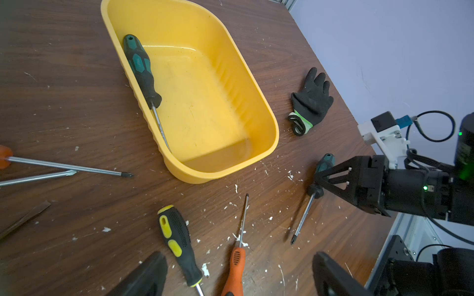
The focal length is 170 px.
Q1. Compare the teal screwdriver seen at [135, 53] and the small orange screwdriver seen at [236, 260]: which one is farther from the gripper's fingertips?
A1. teal screwdriver

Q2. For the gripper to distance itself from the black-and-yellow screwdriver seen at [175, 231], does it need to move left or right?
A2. right

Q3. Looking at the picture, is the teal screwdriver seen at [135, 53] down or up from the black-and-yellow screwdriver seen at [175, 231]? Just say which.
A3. up

